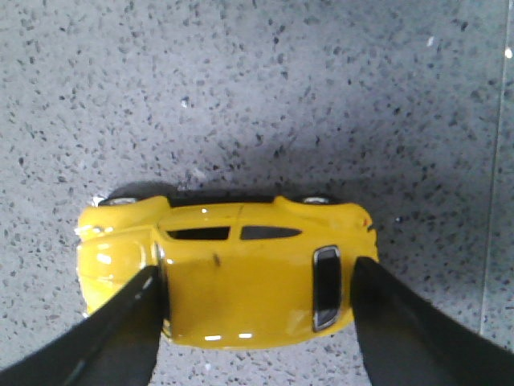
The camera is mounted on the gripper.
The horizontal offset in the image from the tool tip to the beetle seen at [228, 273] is 1 cm to the left.
